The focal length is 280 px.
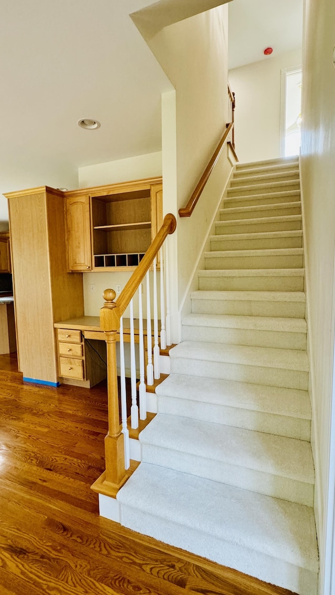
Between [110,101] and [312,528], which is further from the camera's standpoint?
[110,101]

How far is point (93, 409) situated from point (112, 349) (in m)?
1.66

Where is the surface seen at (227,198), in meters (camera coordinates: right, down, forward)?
(0.80, -1.33, 3.77)

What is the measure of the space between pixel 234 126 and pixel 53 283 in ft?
15.6

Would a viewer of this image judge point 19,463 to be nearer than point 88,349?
Yes

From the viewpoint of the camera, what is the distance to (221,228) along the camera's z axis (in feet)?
10.8

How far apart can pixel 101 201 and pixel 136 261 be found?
897 mm

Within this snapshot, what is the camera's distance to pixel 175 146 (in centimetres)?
215

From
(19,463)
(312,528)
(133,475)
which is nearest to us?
(312,528)

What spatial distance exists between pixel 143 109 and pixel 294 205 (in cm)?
186

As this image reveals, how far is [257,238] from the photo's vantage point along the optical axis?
2.87 meters

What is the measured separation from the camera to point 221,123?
12.3 ft

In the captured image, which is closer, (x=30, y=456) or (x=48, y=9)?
(x=48, y=9)

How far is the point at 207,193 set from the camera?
9.89 ft

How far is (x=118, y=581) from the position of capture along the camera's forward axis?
4.03ft

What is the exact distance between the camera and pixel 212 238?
10.2 feet

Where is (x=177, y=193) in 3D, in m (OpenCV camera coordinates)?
(0.08, -0.81, 2.20)

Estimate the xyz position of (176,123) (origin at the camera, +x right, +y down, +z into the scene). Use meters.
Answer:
(0.07, -1.33, 2.17)

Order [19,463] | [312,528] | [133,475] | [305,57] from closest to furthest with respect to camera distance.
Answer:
[312,528] → [133,475] → [19,463] → [305,57]

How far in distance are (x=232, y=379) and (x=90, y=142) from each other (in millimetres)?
2684

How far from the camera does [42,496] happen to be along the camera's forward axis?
5.63ft

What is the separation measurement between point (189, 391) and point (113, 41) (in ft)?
6.96

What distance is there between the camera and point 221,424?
172cm
